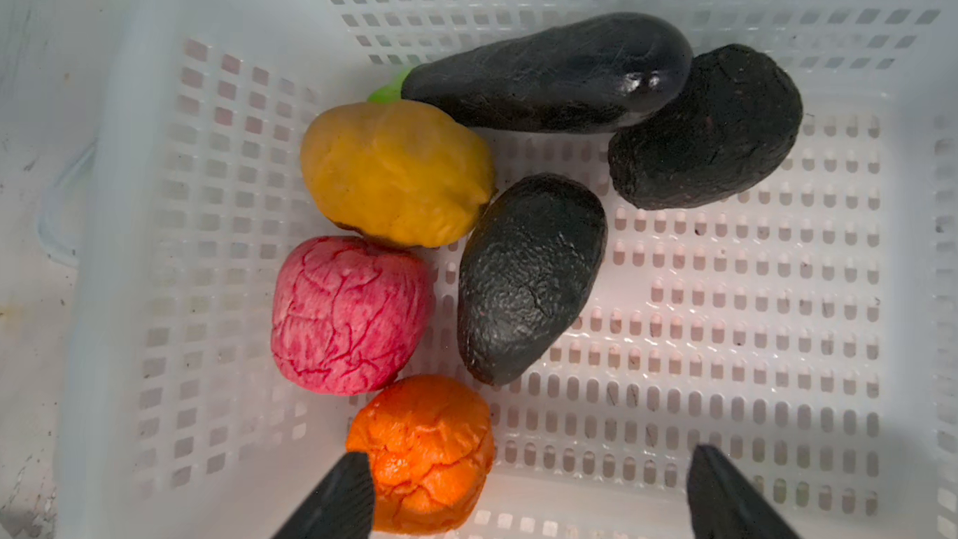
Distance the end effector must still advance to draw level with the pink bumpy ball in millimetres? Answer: Approx. 89 mm.
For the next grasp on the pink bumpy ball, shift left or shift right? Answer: I'd say left.
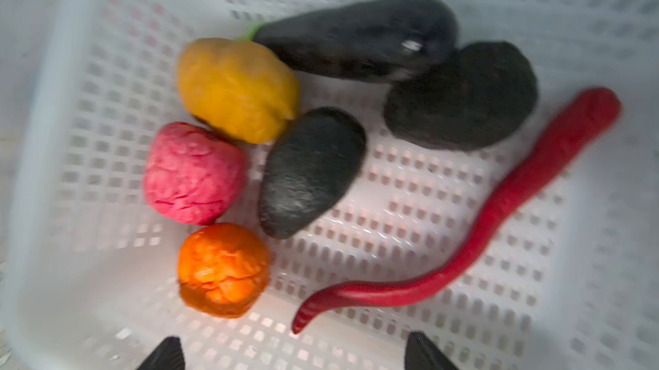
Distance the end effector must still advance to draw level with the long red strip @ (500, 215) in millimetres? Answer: Approx. 99 mm.
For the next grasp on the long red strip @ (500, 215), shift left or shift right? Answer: I'd say right.
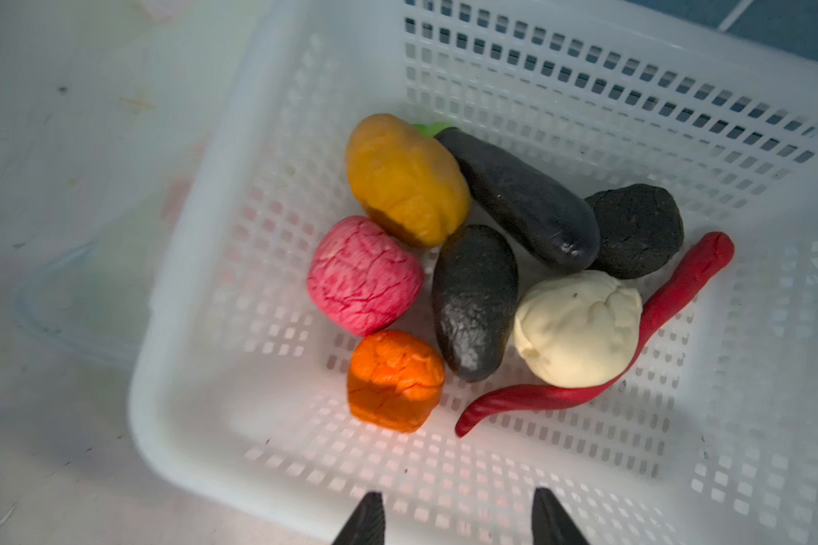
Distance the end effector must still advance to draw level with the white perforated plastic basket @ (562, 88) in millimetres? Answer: Approx. 174 mm.
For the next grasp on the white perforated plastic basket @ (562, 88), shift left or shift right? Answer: I'd say right.
